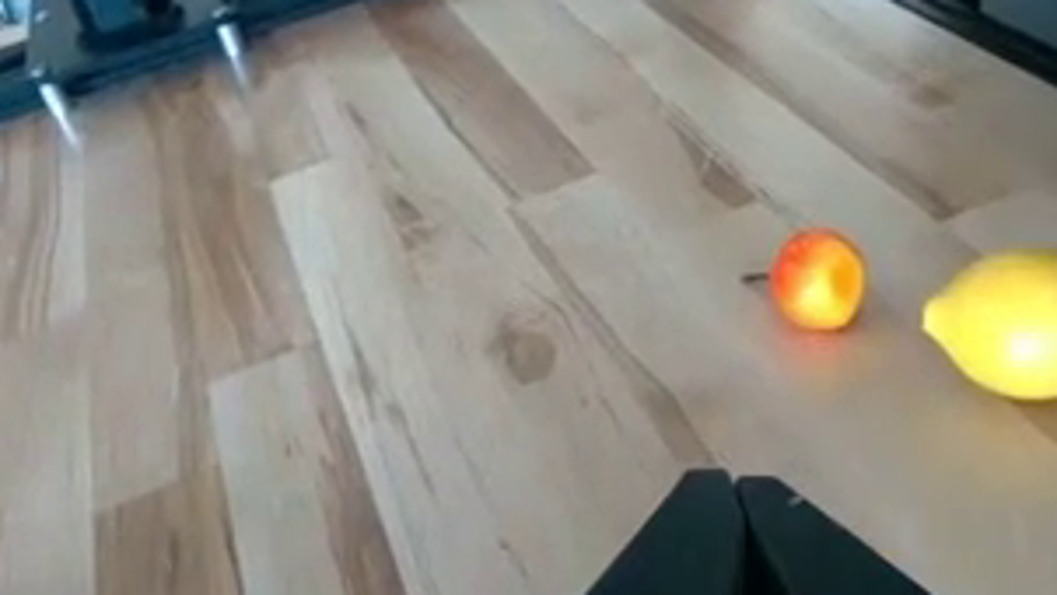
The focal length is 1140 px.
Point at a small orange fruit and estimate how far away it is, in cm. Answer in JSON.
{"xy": [817, 281], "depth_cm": 36.8}
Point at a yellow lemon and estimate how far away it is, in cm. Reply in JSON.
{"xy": [1027, 320], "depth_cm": 31.7}
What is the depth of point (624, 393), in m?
0.38
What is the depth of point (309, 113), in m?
0.60
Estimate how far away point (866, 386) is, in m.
0.36
